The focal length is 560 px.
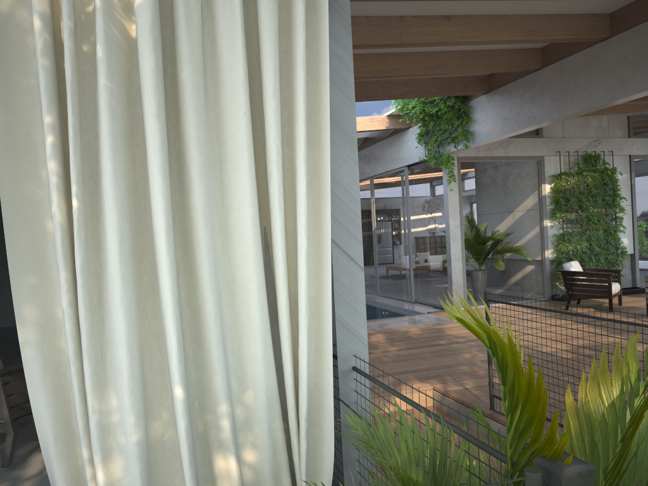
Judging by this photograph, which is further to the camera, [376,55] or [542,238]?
[542,238]

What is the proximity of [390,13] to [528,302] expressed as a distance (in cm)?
656

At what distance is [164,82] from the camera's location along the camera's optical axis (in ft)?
6.63

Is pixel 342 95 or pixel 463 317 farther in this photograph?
pixel 342 95

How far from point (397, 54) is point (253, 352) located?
17.7ft

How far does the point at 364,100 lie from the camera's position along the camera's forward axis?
7833mm

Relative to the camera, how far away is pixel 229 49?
2.03m

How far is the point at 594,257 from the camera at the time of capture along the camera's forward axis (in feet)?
34.1

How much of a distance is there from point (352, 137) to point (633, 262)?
10.5 m

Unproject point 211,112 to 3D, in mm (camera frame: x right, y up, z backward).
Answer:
(-415, 480, -2071)

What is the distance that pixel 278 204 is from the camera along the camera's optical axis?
2078 millimetres

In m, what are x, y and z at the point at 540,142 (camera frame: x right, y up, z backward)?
(3.94, 1.83, -10.22)

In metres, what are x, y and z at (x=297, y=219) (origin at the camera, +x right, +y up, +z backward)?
(-0.10, 0.09, -2.11)

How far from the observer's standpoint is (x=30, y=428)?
15.0ft

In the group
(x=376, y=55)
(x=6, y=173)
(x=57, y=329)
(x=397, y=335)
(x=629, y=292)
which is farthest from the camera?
(x=629, y=292)

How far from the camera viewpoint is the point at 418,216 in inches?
431

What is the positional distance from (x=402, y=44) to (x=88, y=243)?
14.3ft

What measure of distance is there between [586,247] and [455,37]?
634 cm

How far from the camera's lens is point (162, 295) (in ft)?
6.15

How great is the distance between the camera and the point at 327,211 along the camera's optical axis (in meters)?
2.16

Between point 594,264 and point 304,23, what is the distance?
9.70m

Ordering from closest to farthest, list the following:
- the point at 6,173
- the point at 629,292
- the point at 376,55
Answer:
the point at 6,173, the point at 376,55, the point at 629,292

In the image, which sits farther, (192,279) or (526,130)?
(526,130)
